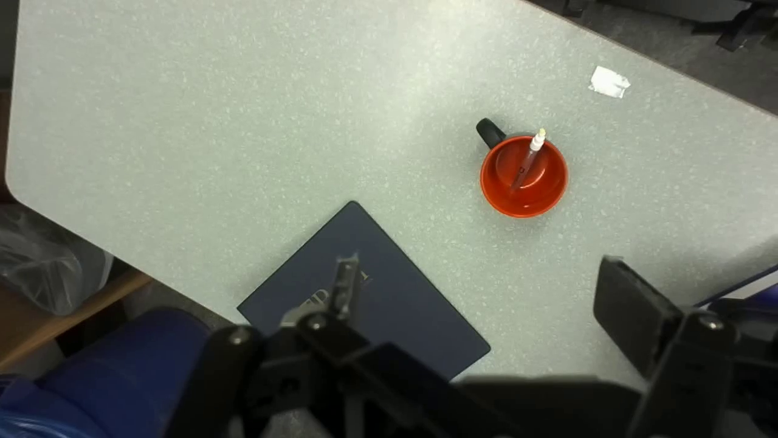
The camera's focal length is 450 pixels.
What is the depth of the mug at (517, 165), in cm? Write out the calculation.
True size: about 9.8 cm
Edges: (501, 212), (528, 135)
Size in pixels = sqrt((528 - 501)^2 + (212 - 135)^2) = 82 px
Depth = focal length * true size / size in pixels = 450 * 9.8 / 82 = 53.8 cm
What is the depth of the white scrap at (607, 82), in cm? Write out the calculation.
True size: about 3.8 cm
Edges: (592, 76), (625, 89)
Size in pixels = sqrt((625 - 592)^2 + (89 - 76)^2) = 35 px
Depth = focal length * true size / size in pixels = 450 * 3.8 / 35 = 48.9 cm
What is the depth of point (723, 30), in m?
0.540
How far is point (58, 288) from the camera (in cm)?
114.7
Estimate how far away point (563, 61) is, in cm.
50.5
